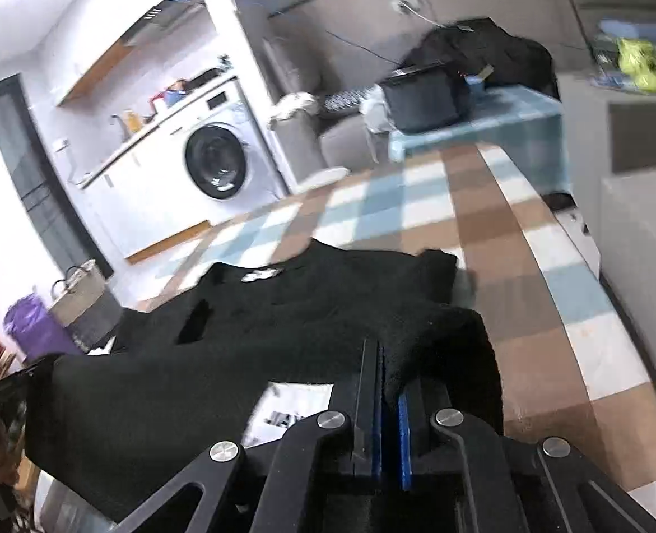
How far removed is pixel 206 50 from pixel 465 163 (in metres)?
2.896

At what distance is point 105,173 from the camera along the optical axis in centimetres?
280.0

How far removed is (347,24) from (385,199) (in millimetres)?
2638

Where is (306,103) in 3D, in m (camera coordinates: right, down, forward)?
(-0.147, -0.907, 1.804)

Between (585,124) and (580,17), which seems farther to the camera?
(580,17)

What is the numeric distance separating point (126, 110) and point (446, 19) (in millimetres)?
3083

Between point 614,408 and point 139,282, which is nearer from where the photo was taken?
point 614,408

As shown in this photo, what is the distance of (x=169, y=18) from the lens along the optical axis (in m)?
2.227

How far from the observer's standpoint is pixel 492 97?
1229 millimetres

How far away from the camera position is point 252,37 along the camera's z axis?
192.7cm

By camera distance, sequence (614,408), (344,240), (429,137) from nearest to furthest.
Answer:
(614,408), (344,240), (429,137)

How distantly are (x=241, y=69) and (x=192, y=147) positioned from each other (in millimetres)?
692

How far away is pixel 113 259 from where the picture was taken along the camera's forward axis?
3329 mm

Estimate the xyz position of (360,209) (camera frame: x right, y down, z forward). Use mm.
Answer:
(47, -84, 506)

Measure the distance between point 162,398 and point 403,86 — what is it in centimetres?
105.4

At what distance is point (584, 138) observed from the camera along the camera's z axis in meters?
0.579

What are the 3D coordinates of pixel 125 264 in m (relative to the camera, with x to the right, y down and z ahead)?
(-2.286, -0.028, 3.434)

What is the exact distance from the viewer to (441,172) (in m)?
0.497

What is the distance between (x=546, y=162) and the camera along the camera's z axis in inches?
35.84

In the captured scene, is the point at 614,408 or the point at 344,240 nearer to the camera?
the point at 614,408

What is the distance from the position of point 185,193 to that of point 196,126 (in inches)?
25.50

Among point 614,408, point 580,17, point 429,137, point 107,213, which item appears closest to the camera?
point 614,408

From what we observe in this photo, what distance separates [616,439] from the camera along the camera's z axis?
11.9cm
